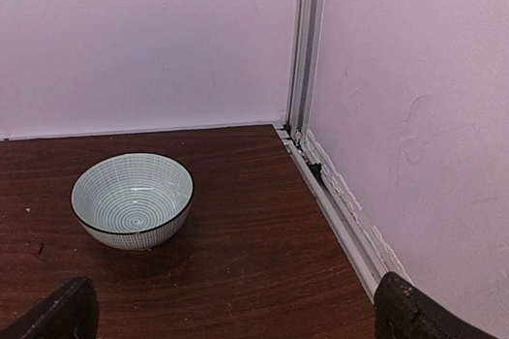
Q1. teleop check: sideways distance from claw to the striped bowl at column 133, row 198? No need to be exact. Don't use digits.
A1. left: ten centimetres

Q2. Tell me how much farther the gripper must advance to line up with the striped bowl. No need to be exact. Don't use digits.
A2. nineteen centimetres

